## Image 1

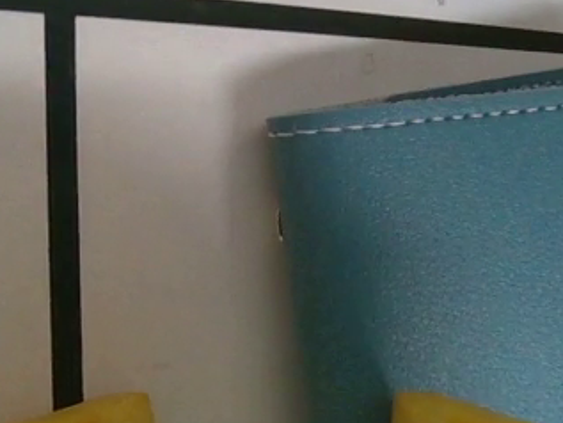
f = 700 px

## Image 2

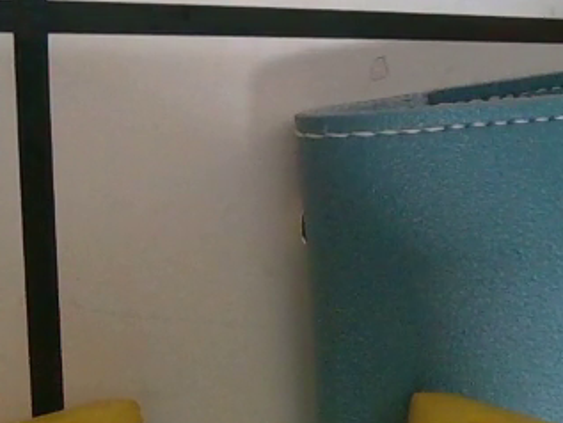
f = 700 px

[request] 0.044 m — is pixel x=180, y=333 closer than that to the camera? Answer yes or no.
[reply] no
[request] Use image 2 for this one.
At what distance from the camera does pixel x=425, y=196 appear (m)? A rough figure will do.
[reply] 0.09 m
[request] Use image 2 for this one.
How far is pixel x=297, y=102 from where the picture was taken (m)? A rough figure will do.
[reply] 0.10 m
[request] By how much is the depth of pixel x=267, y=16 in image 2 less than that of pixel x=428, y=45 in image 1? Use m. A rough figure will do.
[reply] 0.02 m
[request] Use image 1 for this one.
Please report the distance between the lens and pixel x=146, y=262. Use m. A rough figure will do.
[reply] 0.09 m
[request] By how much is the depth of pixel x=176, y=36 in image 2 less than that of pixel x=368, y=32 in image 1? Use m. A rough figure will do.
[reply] 0.02 m
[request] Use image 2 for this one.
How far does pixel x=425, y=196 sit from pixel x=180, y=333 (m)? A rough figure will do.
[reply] 0.04 m
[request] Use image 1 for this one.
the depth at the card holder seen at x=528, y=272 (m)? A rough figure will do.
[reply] 0.10 m
